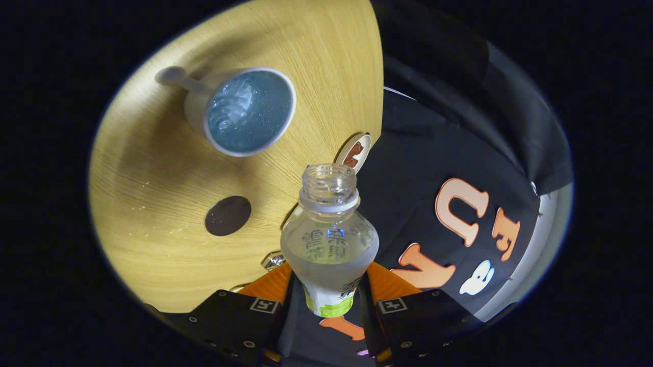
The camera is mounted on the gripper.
1. Give me the range from the camera to the dark round coaster at [228, 215].
A. 28.2 cm B. 76.0 cm C. 46.3 cm D. 17.1 cm
A.
2. Give me the range from the camera to point [368, 260].
A. 9.2 cm B. 17.9 cm
A.
3. Give me the range from the camera to point [373, 117].
A. 26.1 cm B. 58.6 cm C. 39.1 cm
B.
